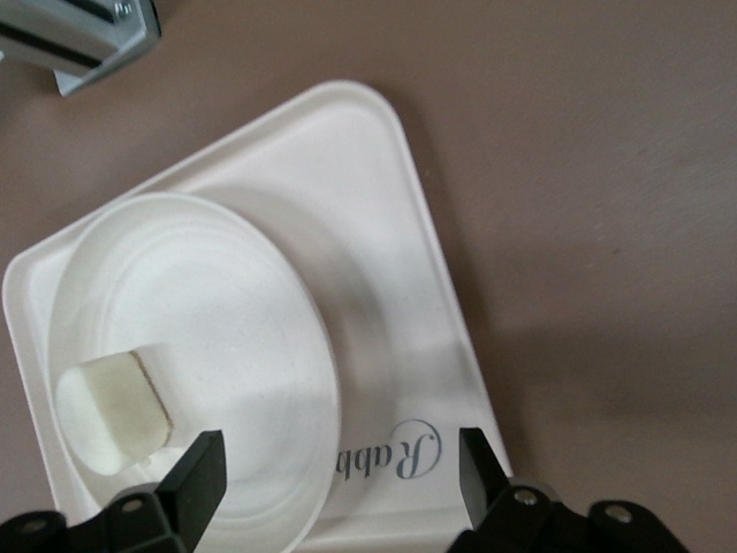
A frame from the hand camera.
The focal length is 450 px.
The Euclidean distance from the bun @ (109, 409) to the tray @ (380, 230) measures 177mm.
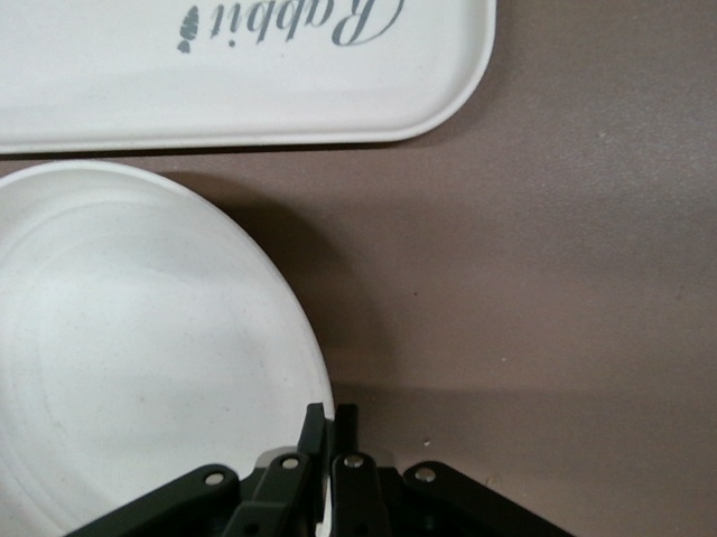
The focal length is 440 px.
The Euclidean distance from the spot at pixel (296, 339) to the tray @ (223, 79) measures 104mm.
